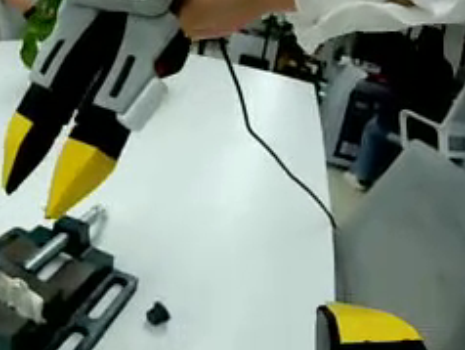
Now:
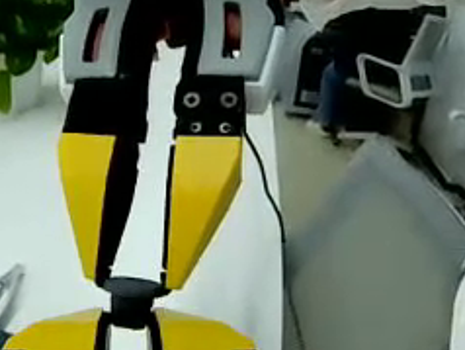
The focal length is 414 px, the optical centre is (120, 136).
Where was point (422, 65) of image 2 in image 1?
[461, 126]
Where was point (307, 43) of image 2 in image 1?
[351, 97]
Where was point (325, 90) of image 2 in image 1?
[366, 144]
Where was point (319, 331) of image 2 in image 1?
[366, 293]
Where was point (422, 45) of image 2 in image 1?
[462, 107]
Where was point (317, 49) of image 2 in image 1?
[361, 104]
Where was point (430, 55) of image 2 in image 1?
out of view
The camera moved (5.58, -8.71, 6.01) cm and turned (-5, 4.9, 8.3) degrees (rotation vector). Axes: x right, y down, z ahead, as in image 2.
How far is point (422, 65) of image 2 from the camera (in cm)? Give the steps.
In image 1: (461, 126)
Lens distortion: too large to triangulate
Estimated depth ≈ 195.3 cm
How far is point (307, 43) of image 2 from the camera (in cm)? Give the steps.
In image 1: (351, 97)
Lens distortion: too large to triangulate
Estimated depth ≈ 275.5 cm
